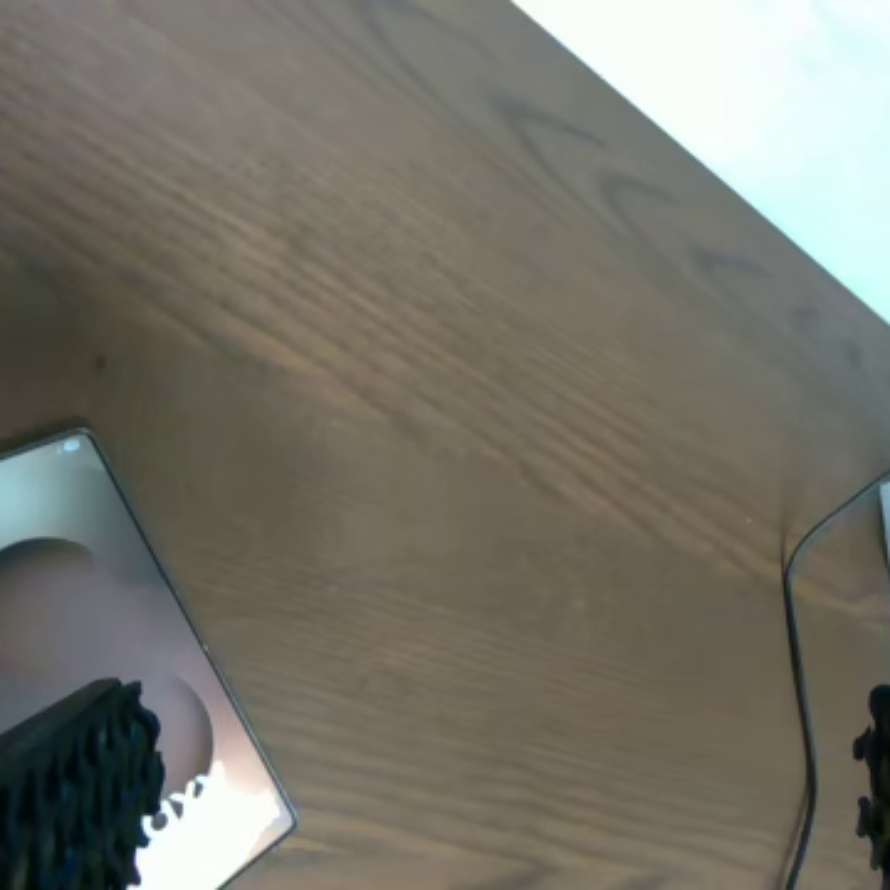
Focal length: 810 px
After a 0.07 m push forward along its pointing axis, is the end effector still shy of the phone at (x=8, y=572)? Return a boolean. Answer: true
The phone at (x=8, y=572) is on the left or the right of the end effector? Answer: left
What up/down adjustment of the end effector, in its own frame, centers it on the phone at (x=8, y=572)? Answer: down: 0.076 m
